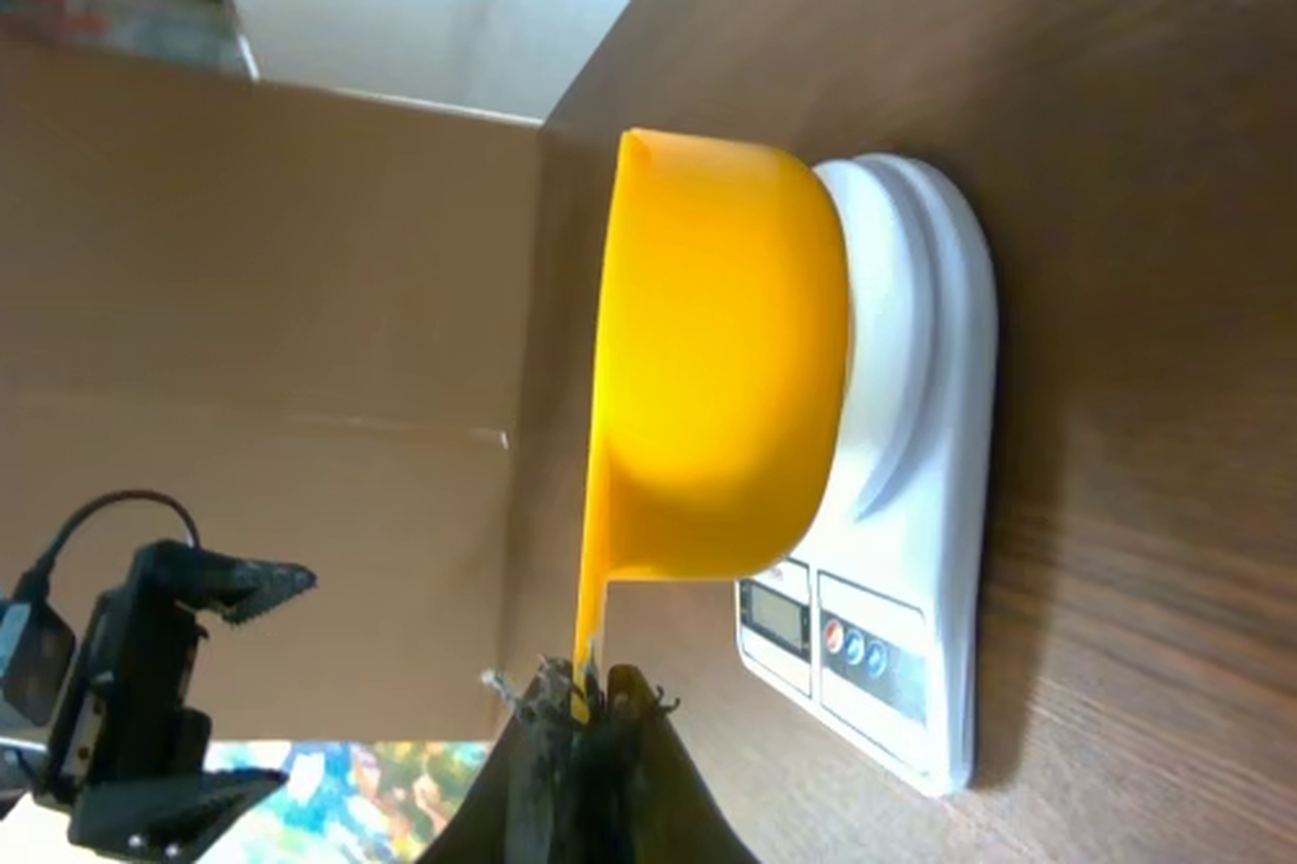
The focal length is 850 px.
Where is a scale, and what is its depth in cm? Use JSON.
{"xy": [854, 613], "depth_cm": 30.9}
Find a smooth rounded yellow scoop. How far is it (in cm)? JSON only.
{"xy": [699, 437], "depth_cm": 10.0}
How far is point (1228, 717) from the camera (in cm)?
19.6
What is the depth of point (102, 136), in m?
1.003
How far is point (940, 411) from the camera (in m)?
0.266
